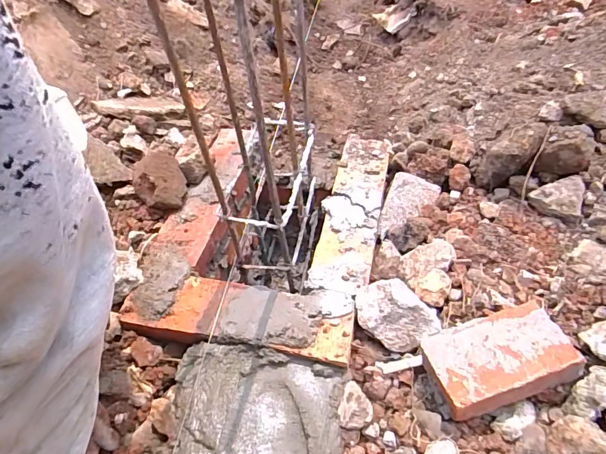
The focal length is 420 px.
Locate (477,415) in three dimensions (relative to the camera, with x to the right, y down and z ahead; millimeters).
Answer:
(174, 188, 418)

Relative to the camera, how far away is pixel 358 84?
102.2cm

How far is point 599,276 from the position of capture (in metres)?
0.49

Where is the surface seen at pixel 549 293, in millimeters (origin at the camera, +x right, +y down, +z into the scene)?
(289, 78, 494)

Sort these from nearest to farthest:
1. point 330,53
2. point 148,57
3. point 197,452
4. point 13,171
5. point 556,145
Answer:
point 13,171 < point 197,452 < point 556,145 < point 148,57 < point 330,53

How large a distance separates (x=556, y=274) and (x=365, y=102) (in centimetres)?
60.0

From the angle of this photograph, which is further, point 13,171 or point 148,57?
point 148,57

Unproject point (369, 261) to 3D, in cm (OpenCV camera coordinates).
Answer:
(8.9, 4.6, 56.5)

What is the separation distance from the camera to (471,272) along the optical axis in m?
0.53

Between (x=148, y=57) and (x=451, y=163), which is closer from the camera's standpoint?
(x=451, y=163)

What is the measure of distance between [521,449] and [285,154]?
56.2 centimetres

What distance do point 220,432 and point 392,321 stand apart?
8.81 inches

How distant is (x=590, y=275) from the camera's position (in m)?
0.50

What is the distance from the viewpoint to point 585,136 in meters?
0.57

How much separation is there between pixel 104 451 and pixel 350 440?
0.869ft

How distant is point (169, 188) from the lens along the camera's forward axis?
63.6cm

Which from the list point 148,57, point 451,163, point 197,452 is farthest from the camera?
point 148,57

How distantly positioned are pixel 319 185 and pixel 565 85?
0.41 metres

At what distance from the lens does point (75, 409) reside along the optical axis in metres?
0.22

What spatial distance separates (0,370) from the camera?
15.8 cm

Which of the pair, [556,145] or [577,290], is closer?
[577,290]

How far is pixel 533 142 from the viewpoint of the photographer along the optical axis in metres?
0.57

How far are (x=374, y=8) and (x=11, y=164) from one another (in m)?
1.39
